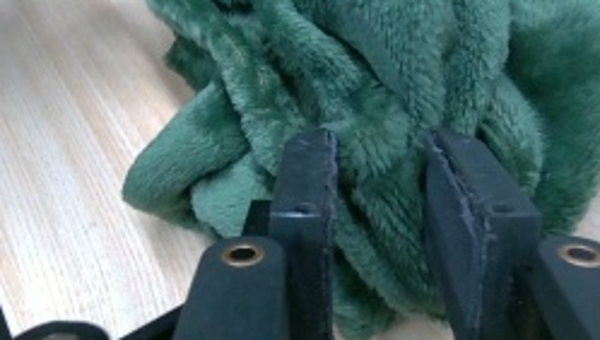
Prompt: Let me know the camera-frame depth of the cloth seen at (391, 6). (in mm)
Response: Approx. 111 mm

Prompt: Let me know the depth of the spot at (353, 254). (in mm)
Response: Approx. 107 mm

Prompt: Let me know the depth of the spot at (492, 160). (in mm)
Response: Approx. 85 mm

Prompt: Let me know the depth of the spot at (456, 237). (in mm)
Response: Approx. 81 mm

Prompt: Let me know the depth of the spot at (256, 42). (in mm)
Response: Approx. 140 mm

